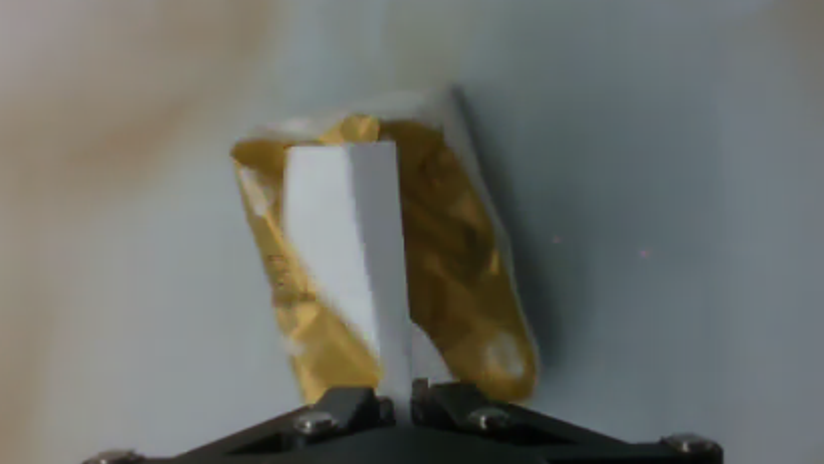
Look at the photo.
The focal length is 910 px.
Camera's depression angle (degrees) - 81°
